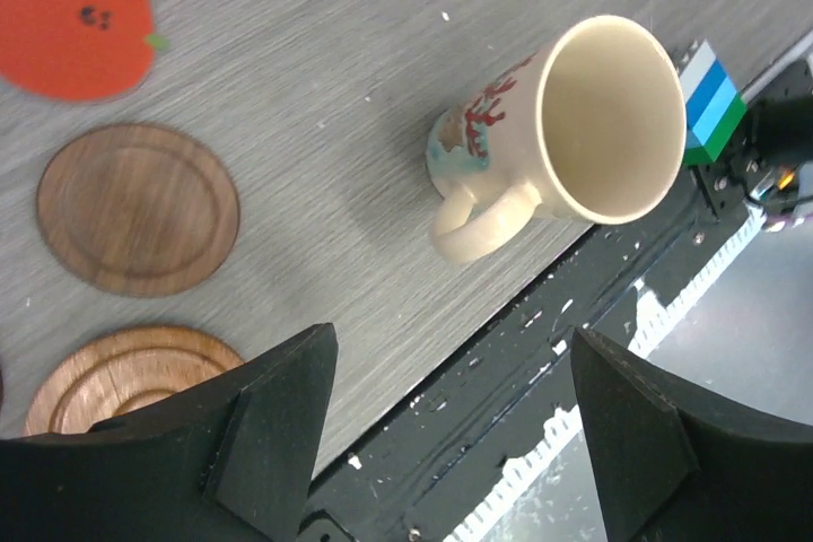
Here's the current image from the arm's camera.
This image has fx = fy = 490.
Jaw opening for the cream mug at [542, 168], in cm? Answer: 7.4 cm or so.
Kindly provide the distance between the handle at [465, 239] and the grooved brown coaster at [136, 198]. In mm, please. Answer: Best guess: 175 mm.
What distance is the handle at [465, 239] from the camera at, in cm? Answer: Roughly 21.6 cm from the viewpoint.
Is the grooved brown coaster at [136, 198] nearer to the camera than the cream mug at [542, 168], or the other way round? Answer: The cream mug sits closer.
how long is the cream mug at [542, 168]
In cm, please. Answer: Roughly 15.1 cm.
